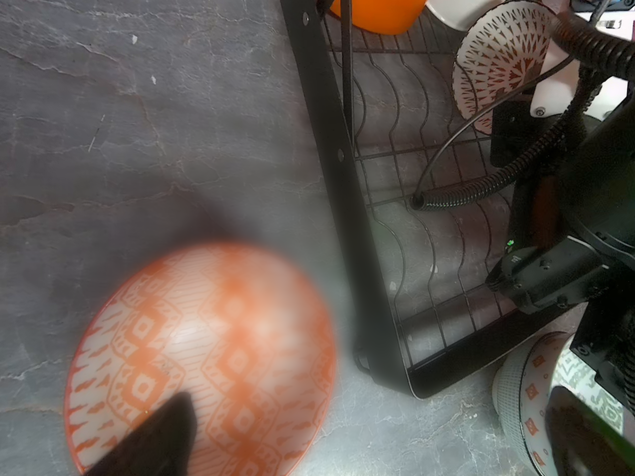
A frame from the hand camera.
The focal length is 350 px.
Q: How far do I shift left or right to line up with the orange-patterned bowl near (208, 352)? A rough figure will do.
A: left 9 centimeters
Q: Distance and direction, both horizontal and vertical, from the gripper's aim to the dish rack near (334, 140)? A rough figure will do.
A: left 2 centimeters and up 2 centimeters
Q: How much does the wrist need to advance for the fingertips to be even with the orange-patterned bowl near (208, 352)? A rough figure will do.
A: 9 centimeters
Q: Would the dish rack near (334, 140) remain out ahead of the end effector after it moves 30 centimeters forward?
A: nope
